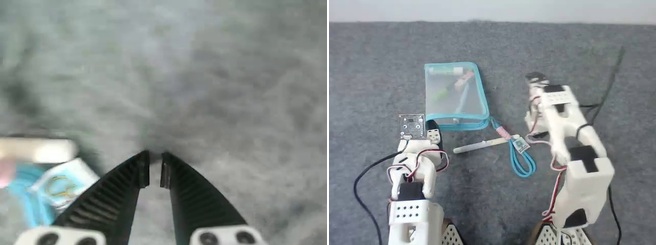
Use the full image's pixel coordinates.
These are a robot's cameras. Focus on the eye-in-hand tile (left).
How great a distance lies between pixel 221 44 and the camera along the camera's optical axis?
0.093 meters

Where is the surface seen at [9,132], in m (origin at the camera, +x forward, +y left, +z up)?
(0.114, 0.079, -0.005)

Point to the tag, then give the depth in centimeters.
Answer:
(61, 186), 12.4 centimeters

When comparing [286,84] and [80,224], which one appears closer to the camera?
[80,224]

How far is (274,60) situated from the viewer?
0.312 feet

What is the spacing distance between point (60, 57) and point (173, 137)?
6.1 centimetres

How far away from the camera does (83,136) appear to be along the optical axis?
0.376 ft

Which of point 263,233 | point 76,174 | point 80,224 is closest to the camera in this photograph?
point 80,224

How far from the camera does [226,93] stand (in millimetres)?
103

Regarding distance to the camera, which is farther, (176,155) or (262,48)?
(176,155)

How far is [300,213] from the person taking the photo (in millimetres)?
135

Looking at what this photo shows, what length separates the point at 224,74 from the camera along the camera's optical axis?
0.323ft

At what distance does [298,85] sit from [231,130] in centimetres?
3.4

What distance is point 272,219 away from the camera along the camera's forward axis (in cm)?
13.8

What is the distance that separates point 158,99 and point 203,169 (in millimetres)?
46

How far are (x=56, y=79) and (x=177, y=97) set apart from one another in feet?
0.176

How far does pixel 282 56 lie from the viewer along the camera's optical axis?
0.094 m

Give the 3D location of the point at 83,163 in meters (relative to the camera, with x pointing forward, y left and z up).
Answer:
(0.122, 0.045, -0.022)
